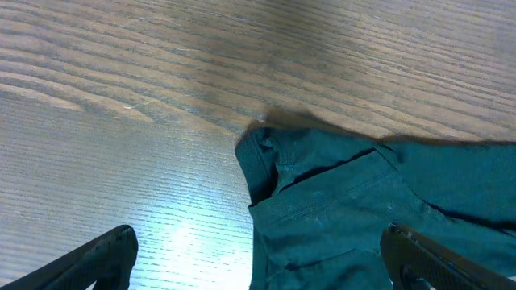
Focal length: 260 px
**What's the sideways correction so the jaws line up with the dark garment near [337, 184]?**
My estimate is 6.8 cm right.

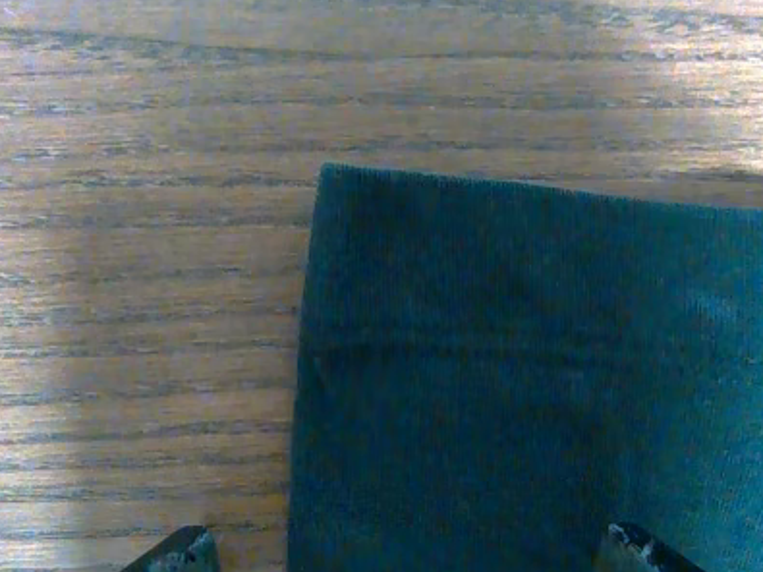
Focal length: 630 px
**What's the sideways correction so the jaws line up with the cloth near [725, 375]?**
My estimate is 5.2 cm right.

